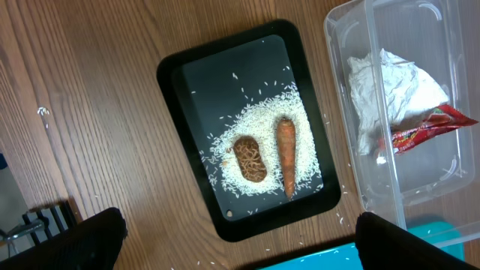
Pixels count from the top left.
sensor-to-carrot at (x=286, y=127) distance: 33.5 cm
